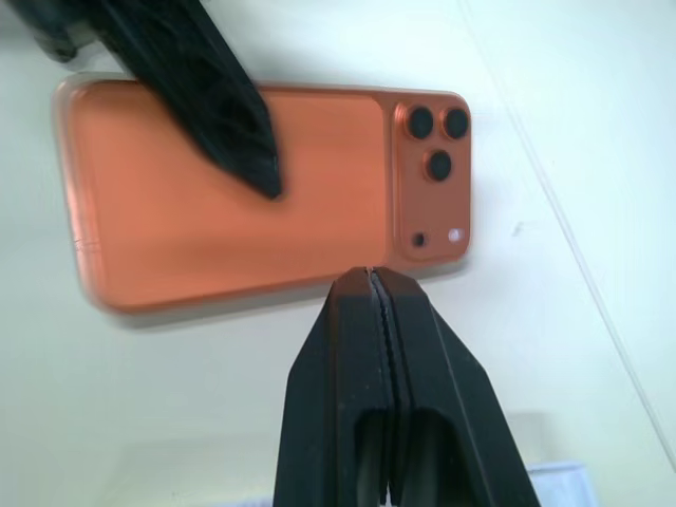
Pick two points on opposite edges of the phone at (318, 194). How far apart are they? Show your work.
Actual span: about 15.9 cm
Edge pixels: (67, 194), (470, 194)
Apparent span = 470 - 67 = 403 px
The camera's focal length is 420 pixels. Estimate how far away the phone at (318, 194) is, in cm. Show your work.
Distance = focal length * actual span / apparent span = 420 * 15.9 / 403 = 16.6 cm
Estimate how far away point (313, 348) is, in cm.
6.9
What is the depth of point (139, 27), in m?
0.112
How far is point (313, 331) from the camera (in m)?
0.073
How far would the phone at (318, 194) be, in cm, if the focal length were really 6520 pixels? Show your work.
Distance = focal length * actual span / apparent span = 6520 * 15.9 / 403 = 257.2 cm
